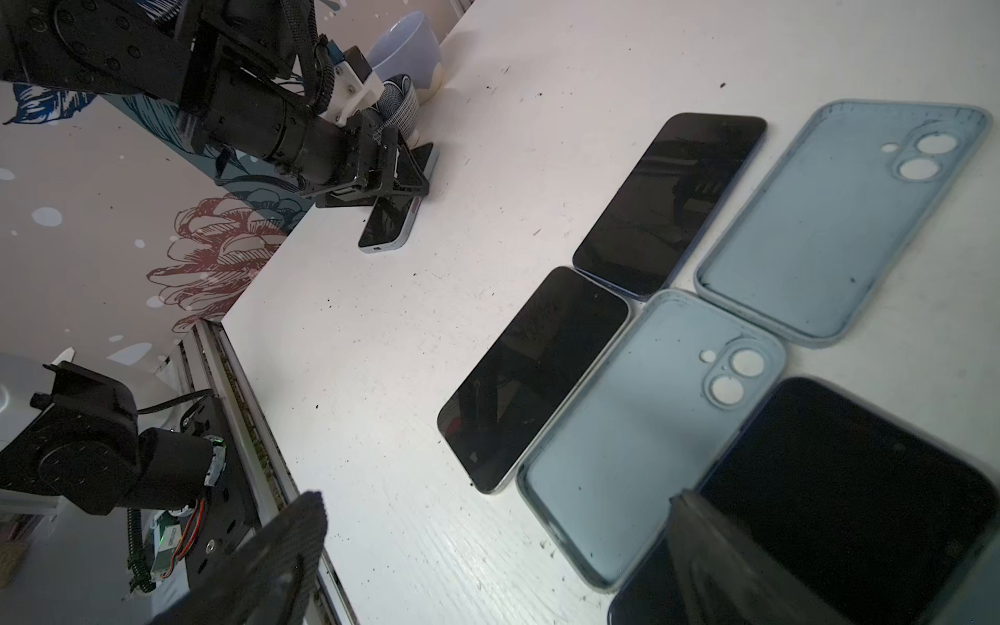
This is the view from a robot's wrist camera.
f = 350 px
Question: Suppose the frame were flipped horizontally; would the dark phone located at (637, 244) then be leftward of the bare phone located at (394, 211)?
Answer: yes

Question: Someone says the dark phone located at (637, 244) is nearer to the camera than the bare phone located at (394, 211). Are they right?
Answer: yes

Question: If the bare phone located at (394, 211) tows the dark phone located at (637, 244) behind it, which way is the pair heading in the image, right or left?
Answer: left

